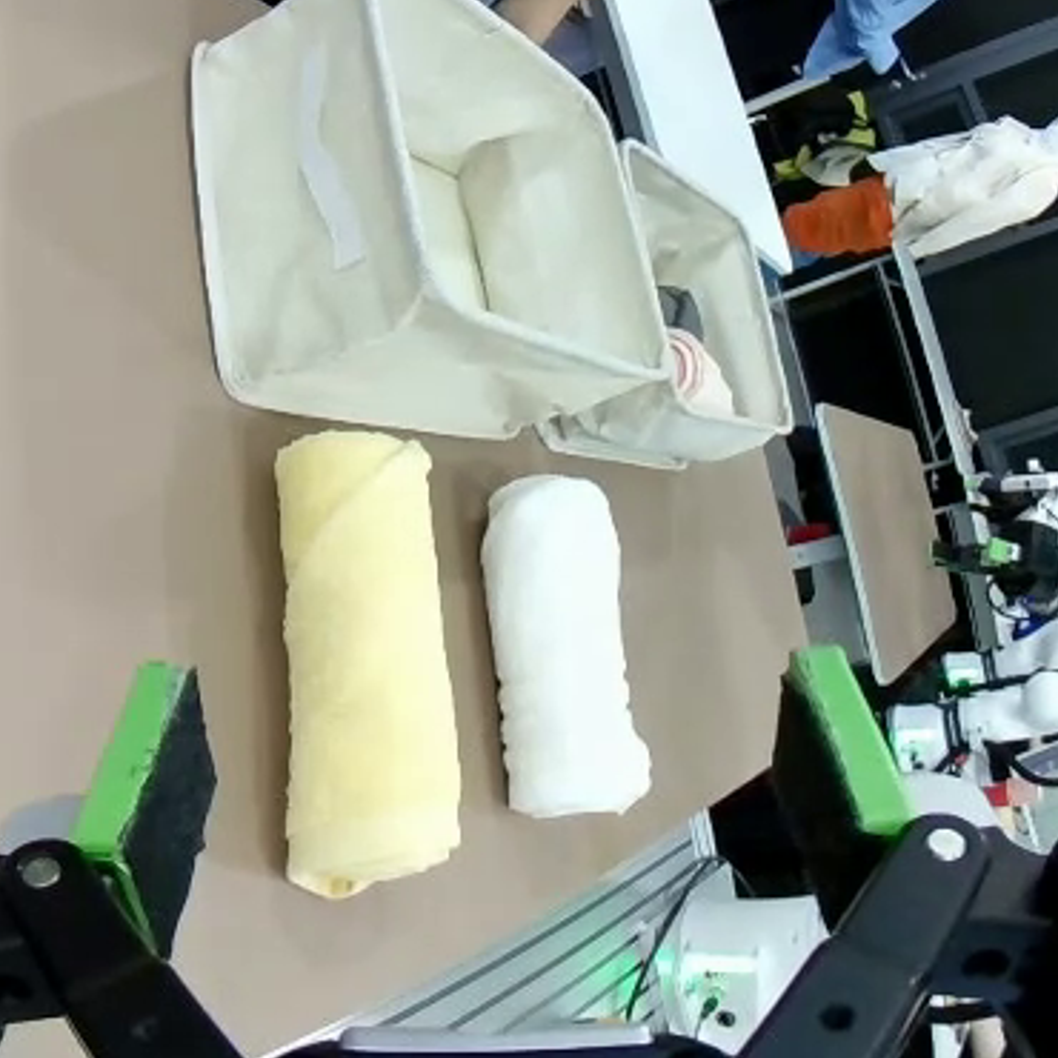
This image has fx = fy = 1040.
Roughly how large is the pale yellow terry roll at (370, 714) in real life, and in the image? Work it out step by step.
True size ≈ 20.8 cm
Edges: (363, 432), (375, 878)
Size in pixels = √((375 - 363)² + (878 - 432)²) = 446 px
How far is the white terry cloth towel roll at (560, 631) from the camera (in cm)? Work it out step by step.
True size ≈ 20.1 cm
Edges: (541, 479), (583, 811)
Size in pixels = √((583 - 541)² + (811 - 479)²) = 335 px
Depth = focal length × true size / size in pixels = 1040 × 20.1 / 335 = 62.4 cm
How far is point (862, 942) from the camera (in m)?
0.084
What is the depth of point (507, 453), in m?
0.726
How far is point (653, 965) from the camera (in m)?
0.943
